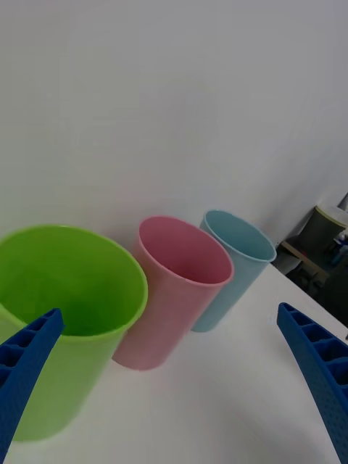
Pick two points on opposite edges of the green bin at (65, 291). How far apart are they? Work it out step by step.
True span ~ 25.7 cm
Opposite edges: (73, 228), (73, 418)
Span in the image = 418 - 228 = 190 px
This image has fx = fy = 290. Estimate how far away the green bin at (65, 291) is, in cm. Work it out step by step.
Distance from the camera = focal length * true span / span in the image = 290 * 25.7 / 190 = 39.2 cm
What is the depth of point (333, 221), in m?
1.601
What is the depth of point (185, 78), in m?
0.465
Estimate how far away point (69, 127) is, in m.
0.384
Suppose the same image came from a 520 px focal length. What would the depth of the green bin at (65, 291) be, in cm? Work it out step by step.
Distance from the camera = focal length * true span / span in the image = 520 * 25.7 / 190 = 70.3 cm
